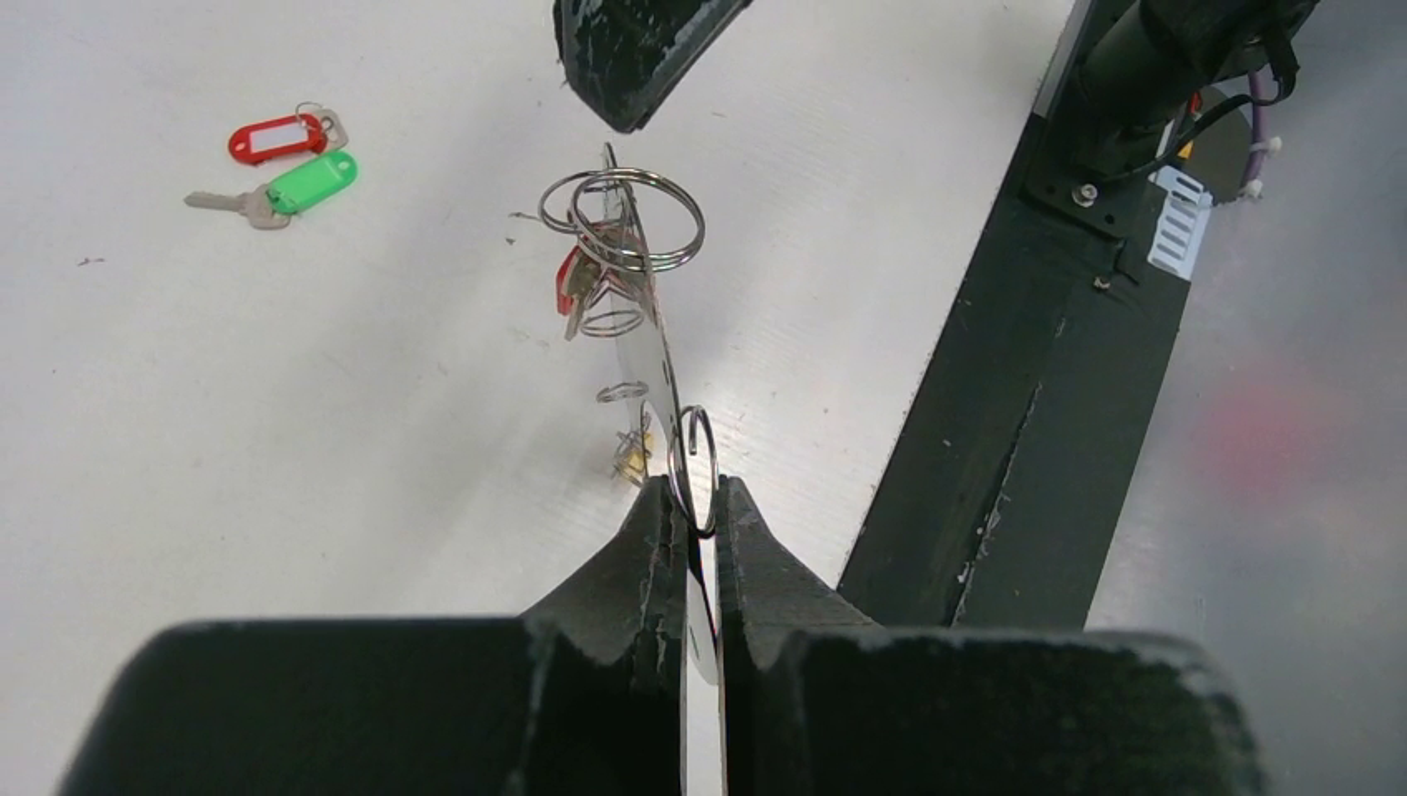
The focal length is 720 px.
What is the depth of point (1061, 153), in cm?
43.4
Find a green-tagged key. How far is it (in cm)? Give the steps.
Pixel: (324, 174)
Edges: (271, 203), (354, 161)
Apparent span = √((354 − 271)² + (203 − 161)²) = 93 px
True span ≈ 4.7 cm
Distance = focal length × true span ÷ apparent span = 720 × 4.7 ÷ 93 = 36.4 cm
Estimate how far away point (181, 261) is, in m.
0.36
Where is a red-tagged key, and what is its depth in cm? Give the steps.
Pixel: (281, 136)
Edges: (228, 146), (323, 131)
Apparent span = √((323 − 228)² + (146 − 131)²) = 96 px
True span ≈ 5.0 cm
Distance = focal length × true span ÷ apparent span = 720 × 5.0 ÷ 96 = 37.5 cm
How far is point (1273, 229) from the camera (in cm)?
45.0
